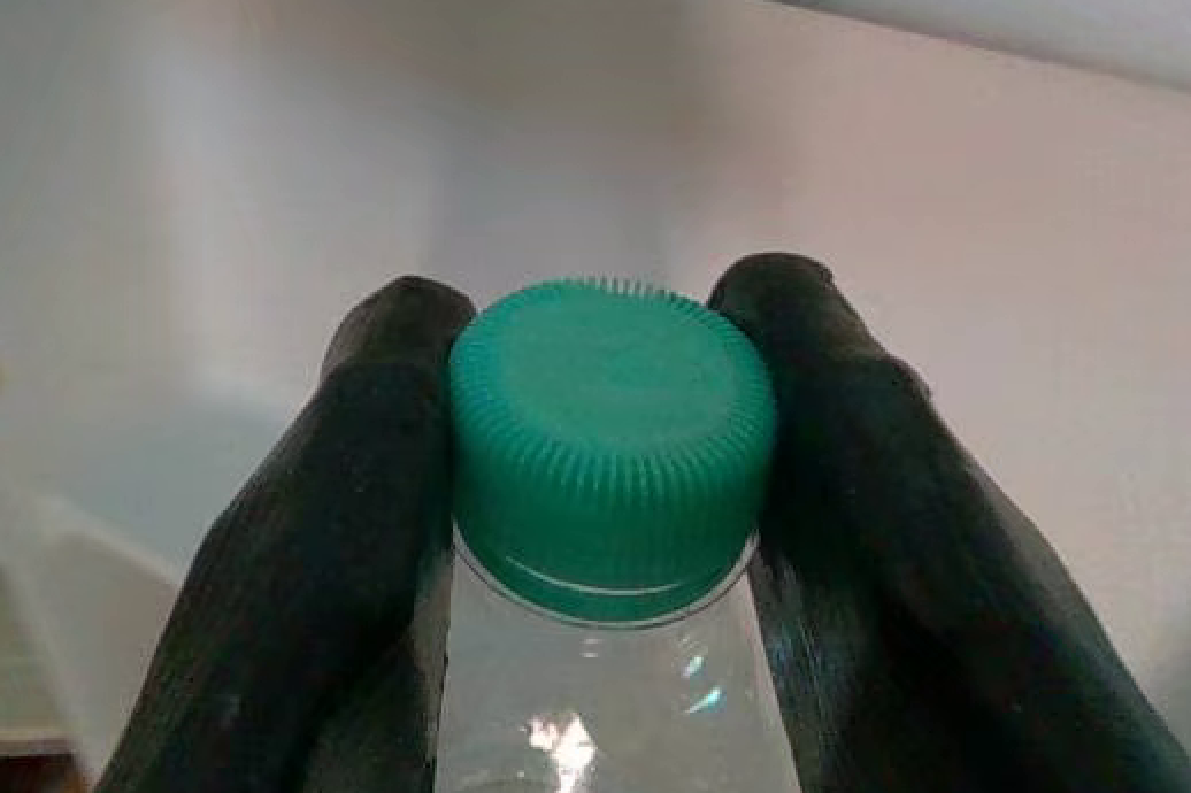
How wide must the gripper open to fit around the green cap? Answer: Measured across, the green cap comes to 1.0 inches.
